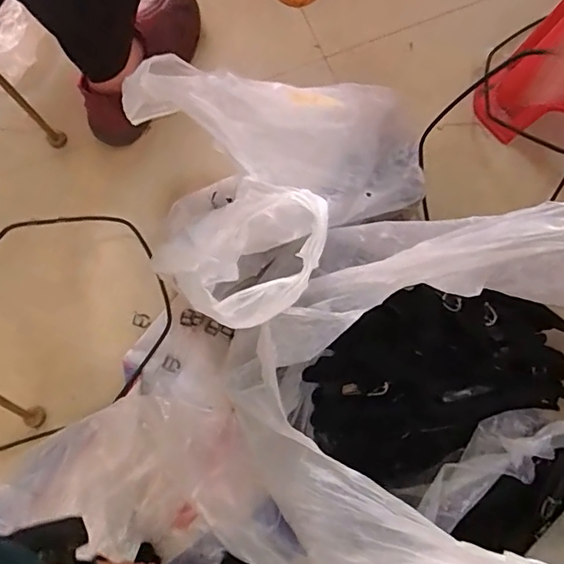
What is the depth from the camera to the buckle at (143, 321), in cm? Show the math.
Edge pixels: (132, 317), (151, 322)
Real span parallel to the image plane: about 2.5 cm
Span in pixels = sqrt((151 - 132)^2 + (322 - 317)^2) = 20 px
Focal length: about 500 px
Distance from the camera = focal length * real span / span in pixels = 500 * 2.5 / 20 = 62.5 cm
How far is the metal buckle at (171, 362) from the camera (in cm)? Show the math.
Edge pixels: (163, 360), (180, 369)
Real span parallel to the image plane: about 2.3 cm
Span in pixels = sqrt((180 - 163)^2 + (369 - 360)^2) = 19 px
Distance from the camera = focal length * real span / span in pixels = 500 * 2.3 / 19 = 60.5 cm
